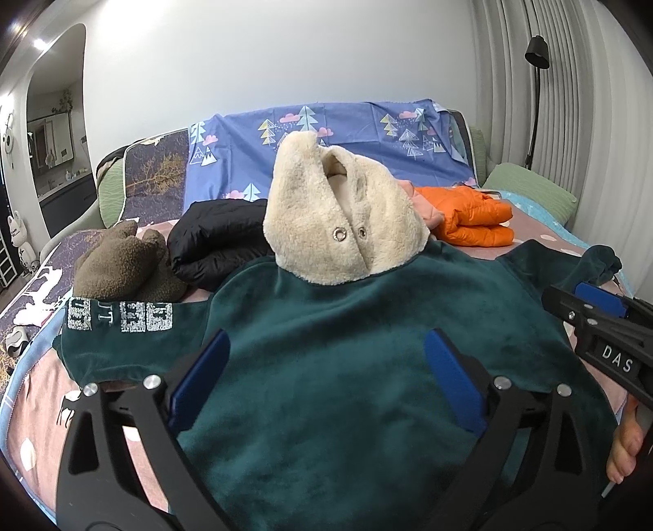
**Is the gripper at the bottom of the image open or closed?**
The gripper is open, with its two jaws spread apart.

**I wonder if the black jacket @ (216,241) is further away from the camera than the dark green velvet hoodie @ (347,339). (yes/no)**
yes

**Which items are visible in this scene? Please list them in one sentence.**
Visible items include a dark green garment, a cream fleece piece with metal eyelets, folded brown, black, orange and peach items, patterned bedding, green pillows, a mirror, a black lamp, curtains, grippers and part of a hand.

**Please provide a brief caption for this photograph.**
Assorted garments on a bed before grippers

